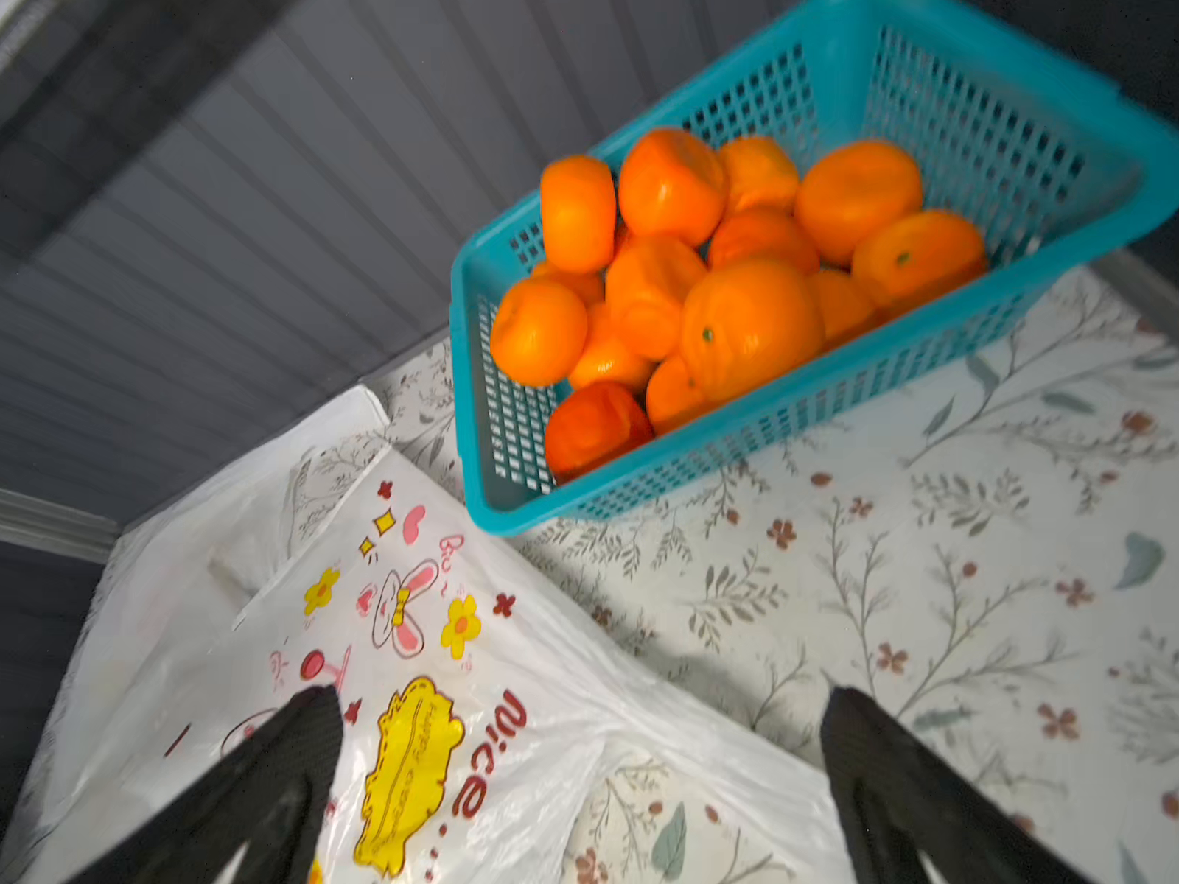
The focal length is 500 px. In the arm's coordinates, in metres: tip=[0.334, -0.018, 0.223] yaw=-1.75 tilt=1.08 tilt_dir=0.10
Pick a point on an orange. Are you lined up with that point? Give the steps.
Orange: pixel (861, 188)
Spot straight below the gripper: (779, 744)
Error right in the image ≈ 0.110 m
Error up in the image ≈ 0.275 m
Image right, in the arm's axes = (cos(yaw), sin(yaw)) = (cos(-1.75), sin(-1.75)) = (-0.178, -0.984)
Image up, in the arm's axes = (-sin(yaw), cos(yaw)) = (0.984, -0.178)
Move = error right × image right + error up × image up = 0.110 × (-0.178, -0.984) + 0.275 × (0.984, -0.178) = (0.251, -0.157) m
Target = tip + move = (0.334, -0.018) + (0.251, -0.157) = (0.585, -0.175) m
Length of the move = √(0.251² + (-0.157)²) = 0.296 m
Lined up (within 0.02 m)? 0.296 ≥ 0.02, so no
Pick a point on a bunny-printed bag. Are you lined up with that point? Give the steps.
Bunny-printed bag: pixel (497, 704)
Spot straight below the gripper: (779, 744)
Error right in the image ≈ -0.160 m
Error up in the image ≈ 0.021 m
Image right, in the arm's axes = (cos(yaw), sin(yaw)) = (cos(-1.75), sin(-1.75)) = (-0.178, -0.984)
Image up, in the arm's axes = (-sin(yaw), cos(yaw)) = (0.984, -0.178)
Move = error right × image right + error up × image up = -0.160 × (-0.178, -0.984) + 0.021 × (0.984, -0.178) = (0.049, 0.154) m
Target = tip + move = (0.334, -0.018) + (0.049, 0.154) = (0.383, 0.136) m
Length of the move = √(0.049² + 0.154²) = 0.162 m
Lined up (within 0.02 m)? 0.162 ≥ 0.02, so no
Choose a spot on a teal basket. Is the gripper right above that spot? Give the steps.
Teal basket: pixel (1047, 158)
Spot straight below the gripper: (779, 744)
Error right in the image ≈ 0.175 m
Error up in the image ≈ 0.215 m
Image right, in the arm's axes = (cos(yaw), sin(yaw)) = (cos(-1.75), sin(-1.75)) = (-0.178, -0.984)
Image up, in the arm's axes = (-sin(yaw), cos(yaw)) = (0.984, -0.178)
Move = error right × image right + error up × image up = 0.175 × (-0.178, -0.984) + 0.215 × (0.984, -0.178) = (0.180, -0.210) m
Target = tip + move = (0.334, -0.018) + (0.180, -0.210) = (0.514, -0.228) m
Length of the move = √(0.180² + (-0.210)²) = 0.277 m
Lined up (within 0.02 m)? 0.277 ≥ 0.02, so no
